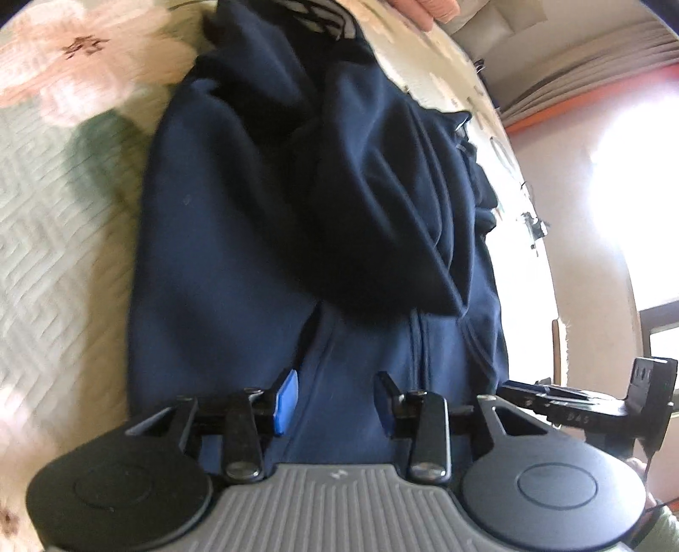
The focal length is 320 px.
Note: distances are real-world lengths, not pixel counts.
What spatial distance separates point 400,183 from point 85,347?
282mm

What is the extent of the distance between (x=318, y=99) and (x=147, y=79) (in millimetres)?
151

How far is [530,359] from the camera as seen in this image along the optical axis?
59.7 centimetres

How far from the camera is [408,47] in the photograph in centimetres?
59.0

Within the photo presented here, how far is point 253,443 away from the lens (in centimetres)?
6.8

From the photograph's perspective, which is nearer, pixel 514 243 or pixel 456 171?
pixel 456 171

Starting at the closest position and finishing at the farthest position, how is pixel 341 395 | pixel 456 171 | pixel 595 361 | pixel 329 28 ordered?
pixel 341 395 < pixel 329 28 < pixel 456 171 < pixel 595 361

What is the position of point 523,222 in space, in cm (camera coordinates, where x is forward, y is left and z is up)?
(82.8, -57.5, 24.0)

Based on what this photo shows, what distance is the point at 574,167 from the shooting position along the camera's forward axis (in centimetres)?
135.6

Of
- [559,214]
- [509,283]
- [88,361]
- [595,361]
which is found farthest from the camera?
[559,214]

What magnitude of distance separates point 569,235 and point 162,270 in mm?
1924

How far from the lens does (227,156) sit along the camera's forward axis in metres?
0.192

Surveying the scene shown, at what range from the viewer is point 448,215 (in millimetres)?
311

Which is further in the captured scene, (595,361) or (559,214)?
(559,214)

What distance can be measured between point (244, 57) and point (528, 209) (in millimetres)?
1071

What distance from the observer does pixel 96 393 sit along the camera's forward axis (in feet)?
0.417

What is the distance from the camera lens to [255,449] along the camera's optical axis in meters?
0.066

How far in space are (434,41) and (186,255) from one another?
1243 millimetres

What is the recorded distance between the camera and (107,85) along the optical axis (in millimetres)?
141

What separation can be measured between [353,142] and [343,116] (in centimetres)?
2.5

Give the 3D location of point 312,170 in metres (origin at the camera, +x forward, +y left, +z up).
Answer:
(0.228, 0.018, 0.100)

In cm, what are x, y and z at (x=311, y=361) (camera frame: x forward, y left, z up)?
(21.9, 1.7, -4.2)

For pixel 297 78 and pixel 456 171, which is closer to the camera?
pixel 297 78
